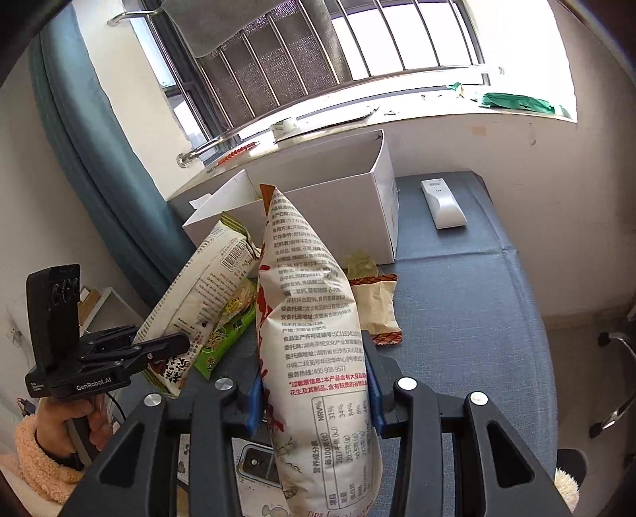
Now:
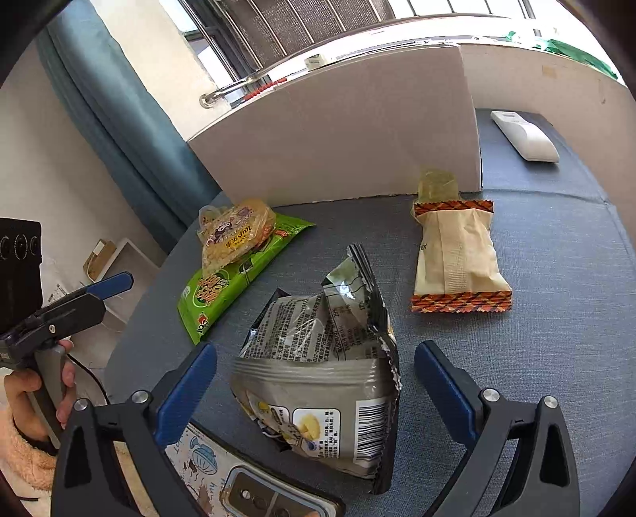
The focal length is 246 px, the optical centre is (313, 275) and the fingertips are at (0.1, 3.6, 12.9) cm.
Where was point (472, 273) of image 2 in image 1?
[373, 323]
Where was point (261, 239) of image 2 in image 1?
[246, 305]
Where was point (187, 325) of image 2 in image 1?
[198, 365]
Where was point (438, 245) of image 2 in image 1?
[357, 307]
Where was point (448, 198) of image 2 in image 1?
[366, 274]
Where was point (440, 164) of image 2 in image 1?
[362, 249]
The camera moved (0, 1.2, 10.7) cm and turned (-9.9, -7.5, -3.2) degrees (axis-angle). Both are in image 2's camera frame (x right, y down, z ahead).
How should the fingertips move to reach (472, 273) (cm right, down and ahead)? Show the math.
Same point in image 1: (373, 323)
Lens distortion: too large to triangulate
Estimated depth: about 11.1 cm
Right of the camera: about 8.5 cm
Down from the camera: about -0.1 cm
Offset = (right, down, depth) - fingertips = (8.5, -0.1, 11.1) - (0.1, 3.6, 12.9) = (8.4, -3.7, -1.8) cm
Between the fingers? no
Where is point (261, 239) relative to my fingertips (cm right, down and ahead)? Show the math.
Same point in image 1: (246, 305)
Lens distortion: too large to triangulate
Estimated depth: about 20.6 cm
Right of the camera: about -4.5 cm
Down from the camera: about -3.1 cm
Offset = (right, down, depth) - fingertips = (-4.5, -3.1, 20.6) - (0.1, 3.6, 12.9) = (-4.6, -6.7, 7.7) cm
Between the fingers? no
